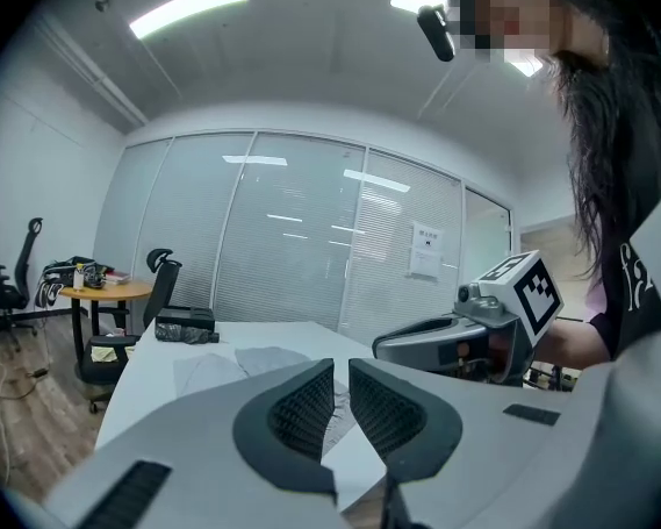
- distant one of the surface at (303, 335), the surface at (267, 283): The surface at (267, 283)
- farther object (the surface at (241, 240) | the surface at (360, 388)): The surface at (241, 240)
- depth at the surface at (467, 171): 1.58 m
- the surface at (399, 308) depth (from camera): 1.41 m
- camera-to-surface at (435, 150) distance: 1.57 m
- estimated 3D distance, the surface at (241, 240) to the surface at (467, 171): 2.48 m
